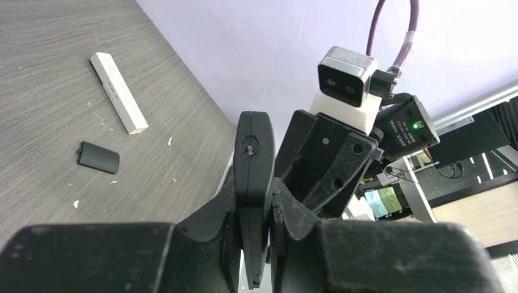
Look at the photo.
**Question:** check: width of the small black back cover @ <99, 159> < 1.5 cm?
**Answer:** Nope

